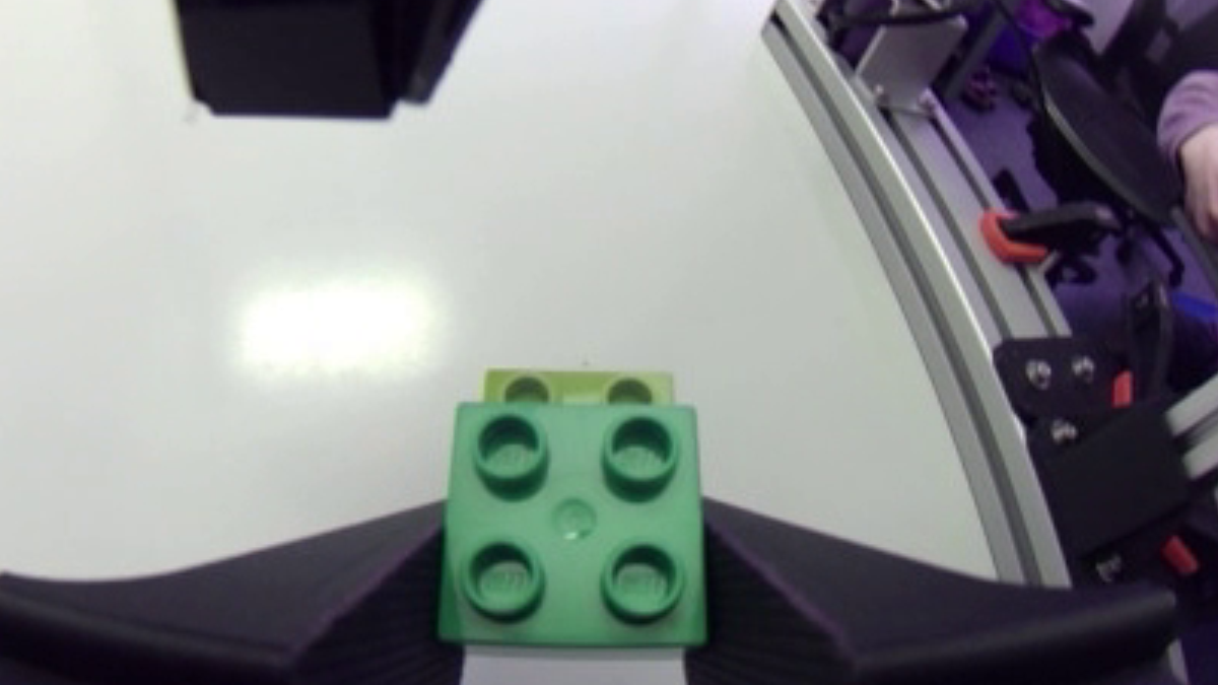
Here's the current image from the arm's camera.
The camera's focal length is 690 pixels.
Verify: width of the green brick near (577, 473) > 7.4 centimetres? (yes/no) No
